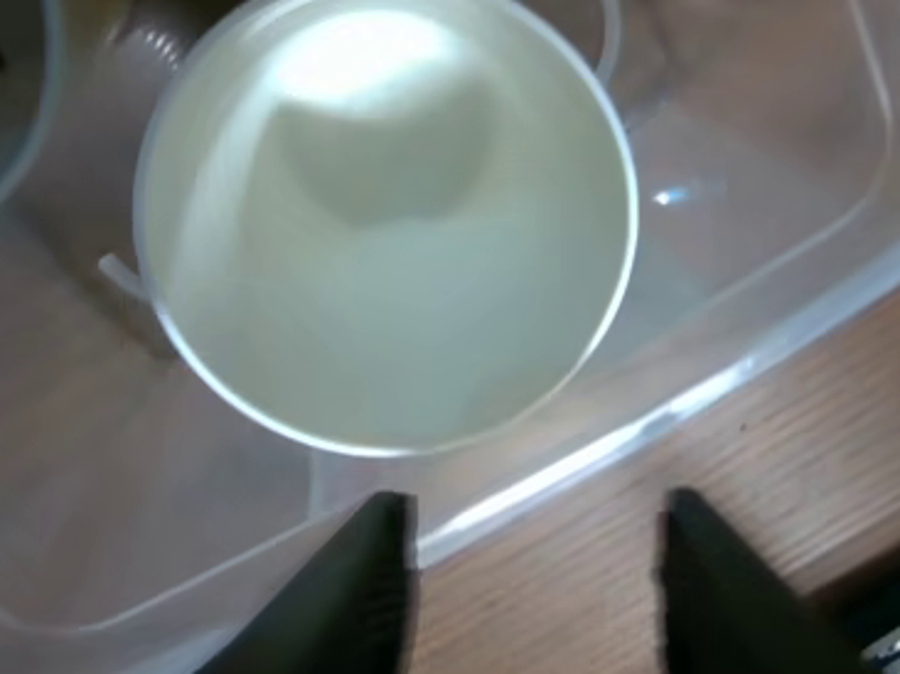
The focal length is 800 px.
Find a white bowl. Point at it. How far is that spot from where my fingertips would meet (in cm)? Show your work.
Where the fingertips would meet: at (509, 531), depth ≈ 9.5 cm
White bowl: at (389, 180), depth ≈ 13.0 cm
Ahead = object depth - fingertip depth = 13.0 - 9.5 = 3.5 cm
Right of the fingertips ≈ -2.0 cm
Down from the fingertips ≈ -4.5 cm
Distance = √(ahead² + right² + down²) = √(3.5² + (-2.0)² + (-4.5)²) = 6.0 cm
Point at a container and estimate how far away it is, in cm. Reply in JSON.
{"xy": [15, 512], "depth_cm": 21.8}
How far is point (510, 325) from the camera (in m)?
0.134
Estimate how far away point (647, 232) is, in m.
0.224
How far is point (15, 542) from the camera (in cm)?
22.1
